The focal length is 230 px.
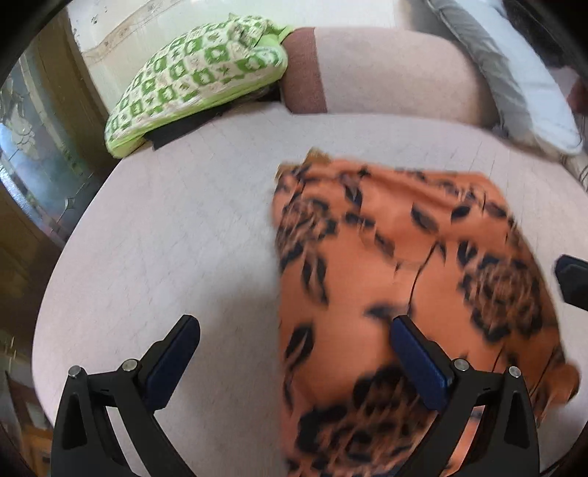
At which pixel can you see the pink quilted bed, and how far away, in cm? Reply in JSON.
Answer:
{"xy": [184, 239], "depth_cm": 23.9}

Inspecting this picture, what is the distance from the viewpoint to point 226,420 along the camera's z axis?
125mm

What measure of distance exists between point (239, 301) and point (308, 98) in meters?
0.445

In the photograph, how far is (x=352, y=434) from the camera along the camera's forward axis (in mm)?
85

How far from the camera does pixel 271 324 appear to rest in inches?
6.51

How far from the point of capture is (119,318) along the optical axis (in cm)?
19.2

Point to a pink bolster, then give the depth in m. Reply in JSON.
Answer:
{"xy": [390, 70], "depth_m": 0.327}

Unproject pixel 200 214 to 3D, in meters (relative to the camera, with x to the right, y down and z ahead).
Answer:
(-0.116, -0.044, 0.261)

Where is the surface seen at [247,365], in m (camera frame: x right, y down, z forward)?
(-0.034, 0.085, 0.148)

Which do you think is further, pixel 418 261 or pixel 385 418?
pixel 418 261

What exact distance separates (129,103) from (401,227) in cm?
56.8

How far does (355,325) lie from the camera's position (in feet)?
0.407

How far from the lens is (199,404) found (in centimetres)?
13.4

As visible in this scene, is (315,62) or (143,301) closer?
(143,301)

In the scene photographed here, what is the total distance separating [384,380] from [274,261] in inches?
5.24

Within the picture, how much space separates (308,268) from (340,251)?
2.5cm

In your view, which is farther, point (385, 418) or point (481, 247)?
point (481, 247)

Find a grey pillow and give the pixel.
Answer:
[515, 73]

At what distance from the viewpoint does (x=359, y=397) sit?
0.322 ft

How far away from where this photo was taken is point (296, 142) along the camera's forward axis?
0.338m
